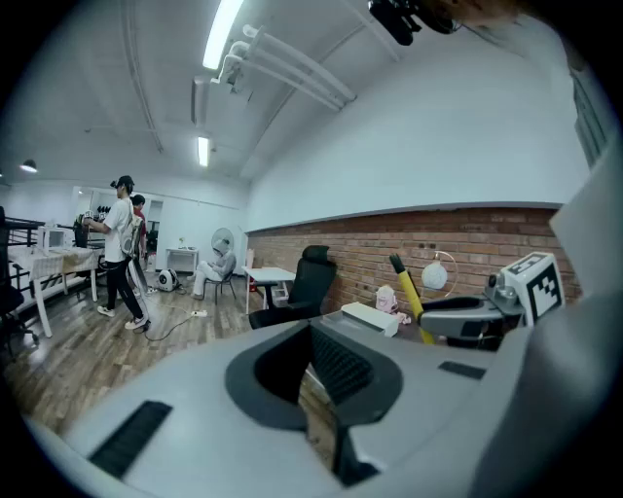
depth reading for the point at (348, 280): 4.1 feet
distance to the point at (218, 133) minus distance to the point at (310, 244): 1.3 feet
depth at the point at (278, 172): 8.2 feet
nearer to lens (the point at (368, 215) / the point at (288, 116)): The point at (368, 215)
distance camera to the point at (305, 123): 6.4 feet
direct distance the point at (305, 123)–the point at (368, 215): 6.7 feet
